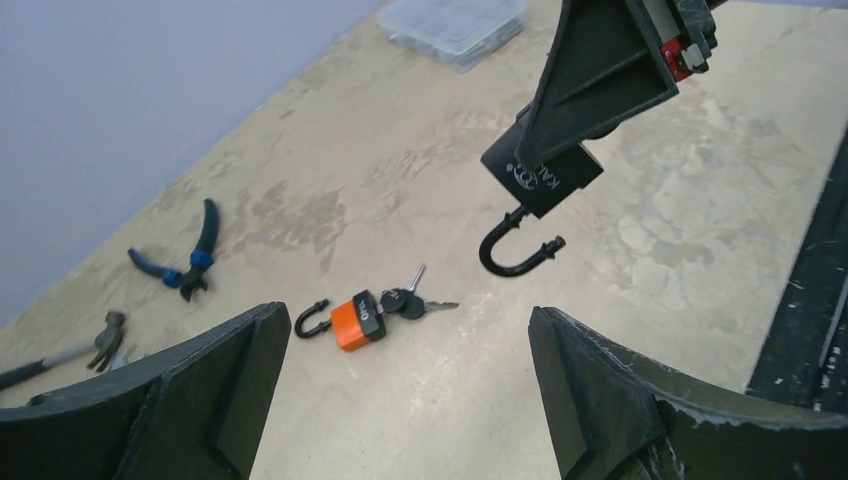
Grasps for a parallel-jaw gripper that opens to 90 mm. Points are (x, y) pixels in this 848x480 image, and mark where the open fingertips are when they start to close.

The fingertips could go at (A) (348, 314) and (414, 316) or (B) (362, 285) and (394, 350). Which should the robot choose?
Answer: B

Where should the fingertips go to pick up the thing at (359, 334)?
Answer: [[370, 288], [391, 345]]

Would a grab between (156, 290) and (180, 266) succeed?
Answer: Yes

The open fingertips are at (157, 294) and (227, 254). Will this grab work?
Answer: Yes

